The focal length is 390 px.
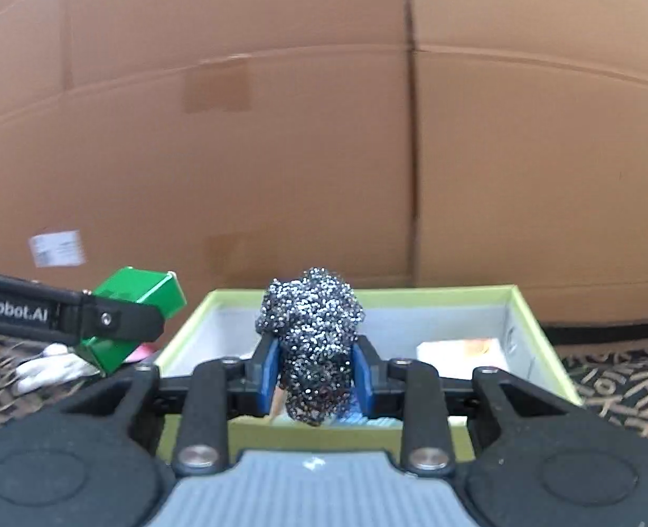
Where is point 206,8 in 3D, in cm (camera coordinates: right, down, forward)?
(-10.1, -21.9, 27.4)

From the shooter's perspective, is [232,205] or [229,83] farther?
[232,205]

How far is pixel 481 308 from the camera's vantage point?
0.32m

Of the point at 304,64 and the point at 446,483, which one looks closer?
the point at 446,483

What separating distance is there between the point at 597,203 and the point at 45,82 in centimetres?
57.1

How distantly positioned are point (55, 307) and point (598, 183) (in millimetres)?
409

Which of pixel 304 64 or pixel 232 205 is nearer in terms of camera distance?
pixel 304 64

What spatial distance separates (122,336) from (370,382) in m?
0.10

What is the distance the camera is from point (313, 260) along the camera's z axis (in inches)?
14.19

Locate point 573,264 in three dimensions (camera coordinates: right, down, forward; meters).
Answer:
(0.250, 0.003, 0.334)

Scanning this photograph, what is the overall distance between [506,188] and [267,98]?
0.22 metres

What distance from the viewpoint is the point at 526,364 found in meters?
0.26

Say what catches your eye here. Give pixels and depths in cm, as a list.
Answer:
- pale packet (460, 350): 28.4 cm
- steel scourer (312, 329): 12.9 cm

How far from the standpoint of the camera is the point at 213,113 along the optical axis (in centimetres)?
31.2

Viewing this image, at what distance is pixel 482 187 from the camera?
1.036 feet

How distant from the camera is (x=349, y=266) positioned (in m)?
0.36

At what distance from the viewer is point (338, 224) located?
0.35 m

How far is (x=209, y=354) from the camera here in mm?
331
